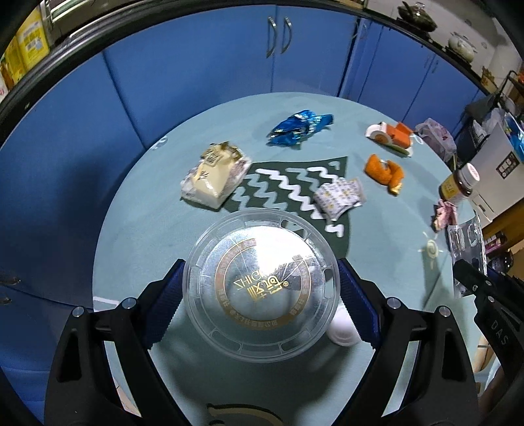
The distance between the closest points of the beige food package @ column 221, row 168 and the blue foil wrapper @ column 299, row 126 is 3.5 cm.
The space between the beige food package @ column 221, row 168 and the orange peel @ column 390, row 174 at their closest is 13.8 cm.
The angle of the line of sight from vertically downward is 28 degrees.
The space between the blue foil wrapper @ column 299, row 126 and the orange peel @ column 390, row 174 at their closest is 7.0 cm.
